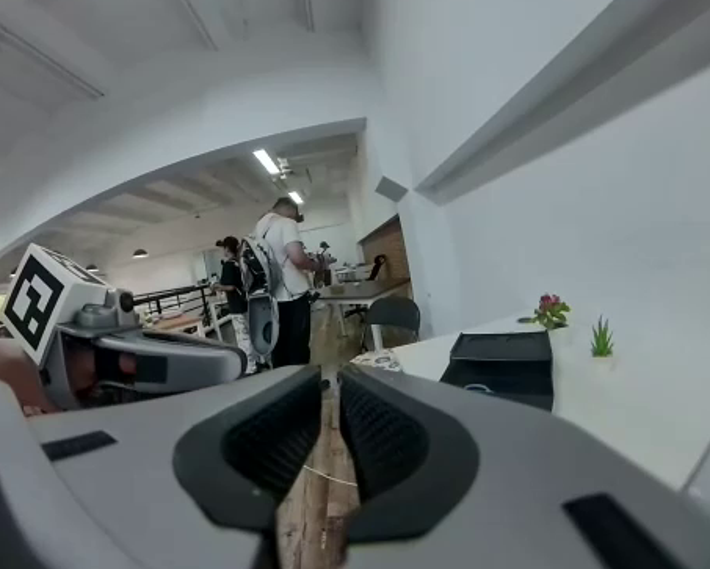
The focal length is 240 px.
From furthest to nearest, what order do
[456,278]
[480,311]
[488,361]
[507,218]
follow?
[456,278] → [480,311] → [507,218] → [488,361]

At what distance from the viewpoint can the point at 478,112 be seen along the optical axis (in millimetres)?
666

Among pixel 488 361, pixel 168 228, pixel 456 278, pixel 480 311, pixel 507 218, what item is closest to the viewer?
pixel 488 361

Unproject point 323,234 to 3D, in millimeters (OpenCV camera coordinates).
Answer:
(-662, -1067, 4933)

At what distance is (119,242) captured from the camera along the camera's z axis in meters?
4.066

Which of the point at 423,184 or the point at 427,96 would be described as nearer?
the point at 427,96

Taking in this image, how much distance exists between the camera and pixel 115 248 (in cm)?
404.5

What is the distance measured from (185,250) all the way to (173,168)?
11.705 ft

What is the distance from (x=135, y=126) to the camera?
1.387m

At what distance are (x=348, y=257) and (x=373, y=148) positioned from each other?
3469 millimetres

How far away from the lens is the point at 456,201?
1319mm

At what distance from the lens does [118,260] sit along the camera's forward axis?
4.091m

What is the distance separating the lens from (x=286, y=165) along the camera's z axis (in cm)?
360.0

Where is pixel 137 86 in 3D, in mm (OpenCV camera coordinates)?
(-2193, -1946, 1302)

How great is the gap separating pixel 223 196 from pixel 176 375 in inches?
211.37

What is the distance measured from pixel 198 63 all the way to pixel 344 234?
3946 mm

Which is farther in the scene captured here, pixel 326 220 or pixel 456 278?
pixel 326 220

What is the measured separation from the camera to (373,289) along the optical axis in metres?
2.419

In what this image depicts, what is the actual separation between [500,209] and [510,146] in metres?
0.281

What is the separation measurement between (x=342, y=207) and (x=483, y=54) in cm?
456.8

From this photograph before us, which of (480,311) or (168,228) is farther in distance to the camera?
(168,228)

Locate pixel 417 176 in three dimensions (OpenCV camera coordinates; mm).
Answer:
(413, -679, 1400)

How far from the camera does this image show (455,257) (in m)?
1.532
